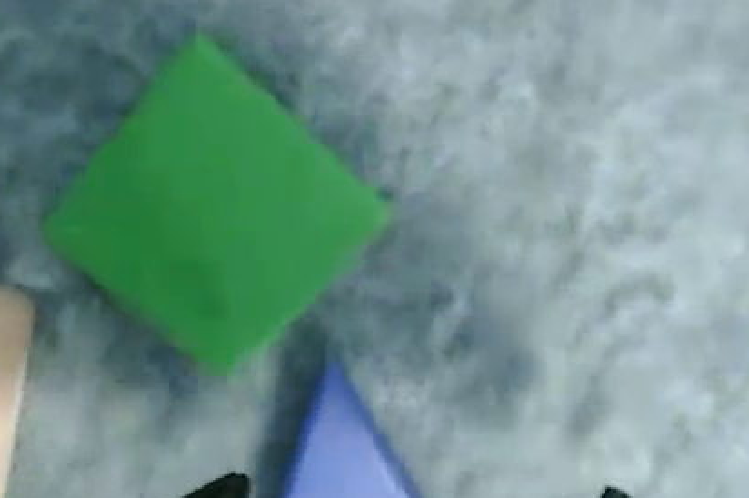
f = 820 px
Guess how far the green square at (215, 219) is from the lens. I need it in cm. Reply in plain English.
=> The camera is separated from the green square at (215, 219) by 11.2 cm.
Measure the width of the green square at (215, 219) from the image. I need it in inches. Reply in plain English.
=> The green square at (215, 219) has a width of 1.4 in.
